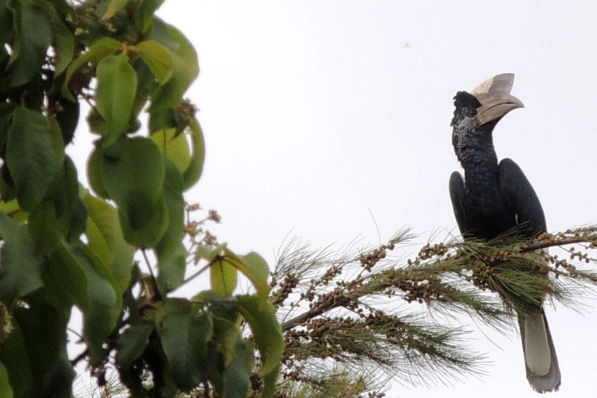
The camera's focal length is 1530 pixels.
Q1. The glossy green leaf near (173, 233) is less than 3.1 ft from camera, true?
(A) No
(B) Yes
A1. A

Q2. camera to the hornbill distance pls
(A) 10 ft
(B) 6 ft
A2. A

Q3. Is pixel (95, 293) set back farther from the camera than pixel (448, 265)?
(A) Yes
(B) No
A3. B

